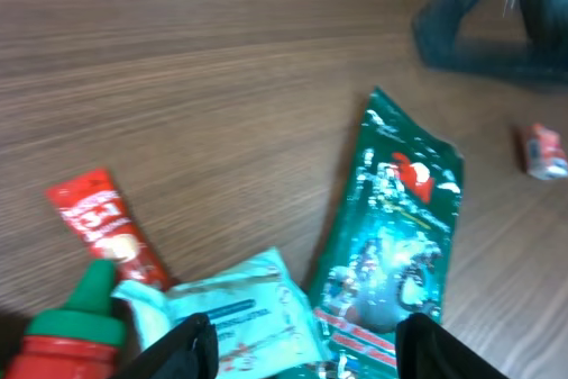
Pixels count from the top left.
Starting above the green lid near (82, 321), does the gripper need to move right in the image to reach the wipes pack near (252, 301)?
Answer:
yes
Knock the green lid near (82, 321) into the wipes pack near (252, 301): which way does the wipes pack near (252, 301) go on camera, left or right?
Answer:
right
